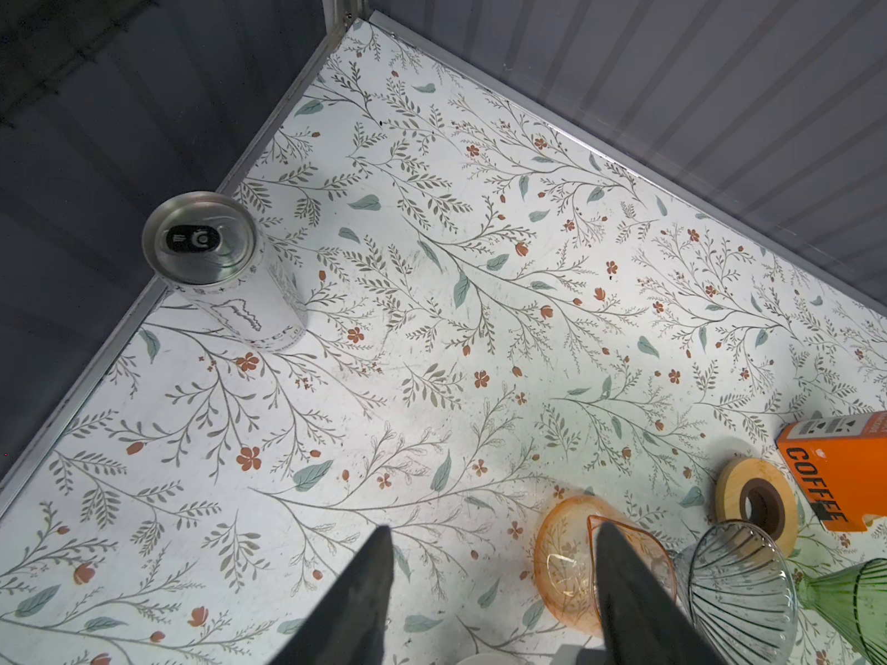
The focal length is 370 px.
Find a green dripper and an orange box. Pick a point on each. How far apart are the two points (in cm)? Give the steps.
Green dripper: pixel (867, 599), depth ≈ 38.0 cm
Orange box: pixel (856, 458), depth ≈ 38.7 cm
Offset in the image plane ≈ 13.2 cm
Depth offset = 38.7 − 38.0 = 0.7 cm
Straight-line distance = √(offset in the image plane² + depth offset²) = √(13.2² + 0.7²) = 13.2 cm
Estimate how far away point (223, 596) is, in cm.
28.1
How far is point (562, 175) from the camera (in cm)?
47.5
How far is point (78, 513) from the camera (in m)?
0.271
